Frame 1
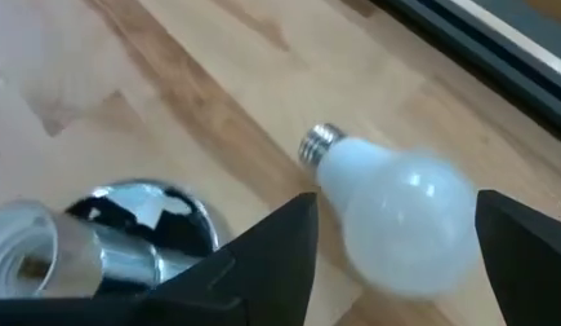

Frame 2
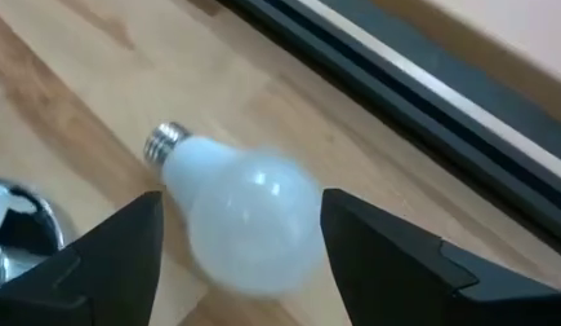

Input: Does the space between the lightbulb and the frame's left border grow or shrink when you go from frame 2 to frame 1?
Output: Grow
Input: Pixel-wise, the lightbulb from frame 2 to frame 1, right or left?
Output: Right
